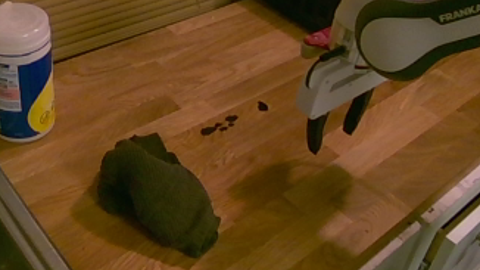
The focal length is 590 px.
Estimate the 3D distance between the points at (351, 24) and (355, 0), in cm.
3.5
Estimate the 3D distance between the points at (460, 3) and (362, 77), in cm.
26.7
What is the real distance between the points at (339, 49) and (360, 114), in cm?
17.1
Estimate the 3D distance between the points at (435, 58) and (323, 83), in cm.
18.0
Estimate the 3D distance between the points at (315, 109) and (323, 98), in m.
0.019
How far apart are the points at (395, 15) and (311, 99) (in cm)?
19.8
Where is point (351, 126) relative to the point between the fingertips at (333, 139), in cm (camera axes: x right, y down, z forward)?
3.2, -1.9, 1.5
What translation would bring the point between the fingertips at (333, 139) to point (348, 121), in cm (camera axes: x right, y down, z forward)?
2.8, -2.6, 1.8
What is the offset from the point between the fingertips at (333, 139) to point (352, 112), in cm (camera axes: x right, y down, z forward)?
3.2, -4.1, 0.4
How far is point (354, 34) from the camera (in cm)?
78.0
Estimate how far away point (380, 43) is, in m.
0.653
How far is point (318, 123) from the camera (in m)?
0.859
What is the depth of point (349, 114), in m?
0.939
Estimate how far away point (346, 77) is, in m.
0.821
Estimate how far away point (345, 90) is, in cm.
83.2
